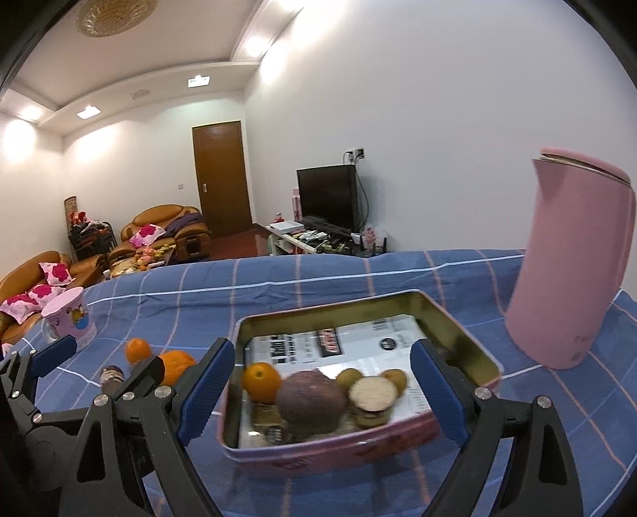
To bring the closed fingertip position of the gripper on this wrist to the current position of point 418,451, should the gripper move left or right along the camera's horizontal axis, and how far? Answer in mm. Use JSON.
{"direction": "right", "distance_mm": 69}

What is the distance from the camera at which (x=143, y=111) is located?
2636mm

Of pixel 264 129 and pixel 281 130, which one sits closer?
pixel 281 130

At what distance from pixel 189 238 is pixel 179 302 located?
3.032 meters

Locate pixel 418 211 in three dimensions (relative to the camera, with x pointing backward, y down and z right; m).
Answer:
(-1.247, -0.345, 0.535)

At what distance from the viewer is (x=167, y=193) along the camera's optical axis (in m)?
3.378

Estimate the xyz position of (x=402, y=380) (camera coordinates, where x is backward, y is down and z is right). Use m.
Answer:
(-0.178, 0.087, 0.066)

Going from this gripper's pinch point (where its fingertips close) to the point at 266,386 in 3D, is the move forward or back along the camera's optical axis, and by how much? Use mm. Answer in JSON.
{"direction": "forward", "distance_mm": 46}

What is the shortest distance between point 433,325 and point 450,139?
1095 millimetres

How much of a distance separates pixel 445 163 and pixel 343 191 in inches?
28.23

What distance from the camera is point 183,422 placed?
58mm

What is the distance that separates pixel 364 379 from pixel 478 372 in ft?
0.327

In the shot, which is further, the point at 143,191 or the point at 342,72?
the point at 143,191

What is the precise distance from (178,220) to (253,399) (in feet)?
11.918

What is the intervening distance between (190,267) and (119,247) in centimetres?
343.4

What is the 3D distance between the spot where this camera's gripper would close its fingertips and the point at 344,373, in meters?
0.075

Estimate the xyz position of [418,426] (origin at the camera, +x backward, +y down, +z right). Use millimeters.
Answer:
(-120, 93, 59)

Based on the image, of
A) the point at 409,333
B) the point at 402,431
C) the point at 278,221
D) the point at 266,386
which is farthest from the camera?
the point at 278,221

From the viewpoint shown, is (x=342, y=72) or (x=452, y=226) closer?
(x=452, y=226)

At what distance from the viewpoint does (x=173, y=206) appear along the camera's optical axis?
328.8 centimetres

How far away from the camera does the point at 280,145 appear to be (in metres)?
2.639

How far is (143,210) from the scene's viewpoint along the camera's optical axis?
3221 millimetres

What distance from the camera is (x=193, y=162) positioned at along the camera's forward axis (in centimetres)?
346.3

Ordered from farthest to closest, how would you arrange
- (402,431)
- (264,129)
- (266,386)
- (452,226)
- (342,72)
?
(264,129), (342,72), (452,226), (266,386), (402,431)

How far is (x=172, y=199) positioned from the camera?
3.458m

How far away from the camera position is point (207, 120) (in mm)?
3335

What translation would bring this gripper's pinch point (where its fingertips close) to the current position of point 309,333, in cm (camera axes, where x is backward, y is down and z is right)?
(-13.4, 2.9, -1.5)
